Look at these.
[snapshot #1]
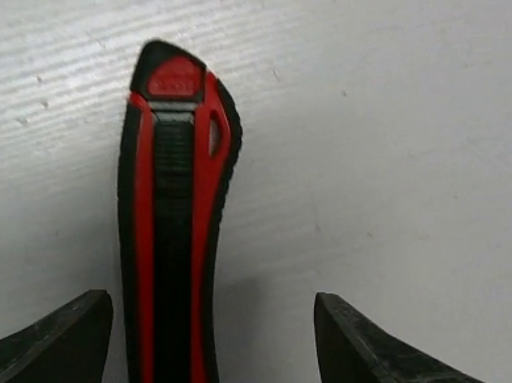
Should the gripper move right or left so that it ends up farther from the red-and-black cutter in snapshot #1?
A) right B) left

A)

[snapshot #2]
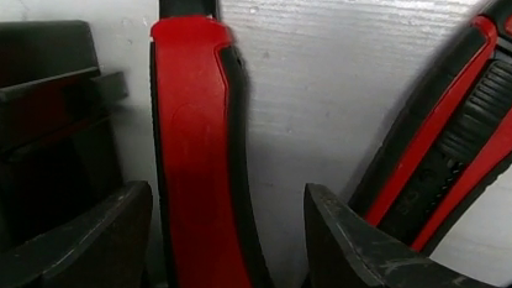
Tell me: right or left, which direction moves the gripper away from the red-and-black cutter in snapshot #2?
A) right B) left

B)

